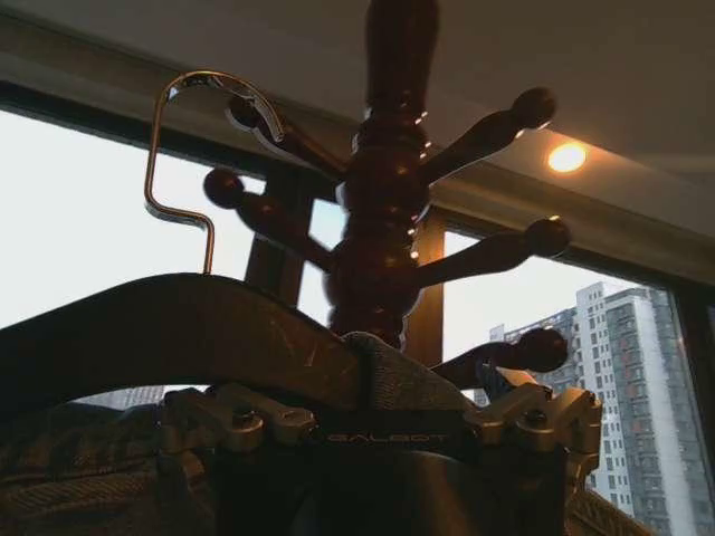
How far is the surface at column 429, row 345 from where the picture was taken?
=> It's 145 centimetres away.
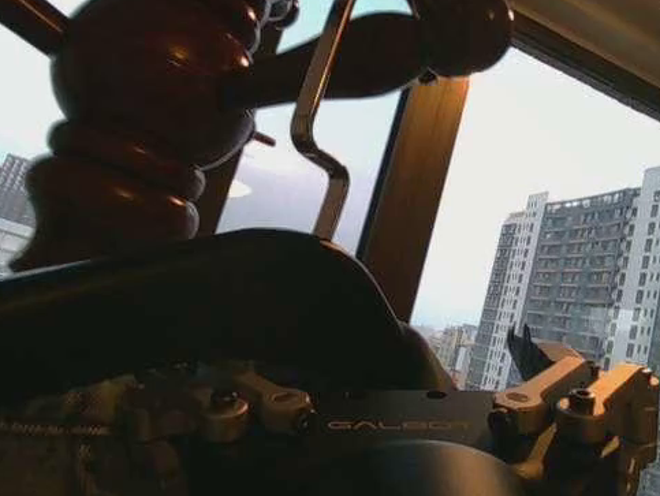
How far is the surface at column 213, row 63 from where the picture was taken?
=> It's 22 centimetres away.
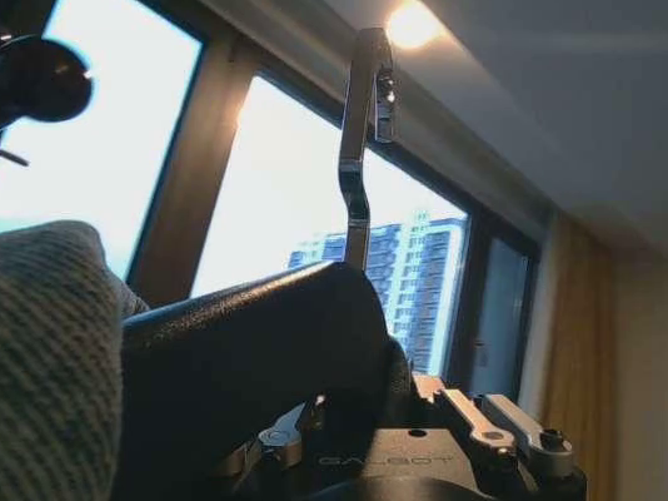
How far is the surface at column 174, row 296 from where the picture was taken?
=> It's 126 centimetres away.
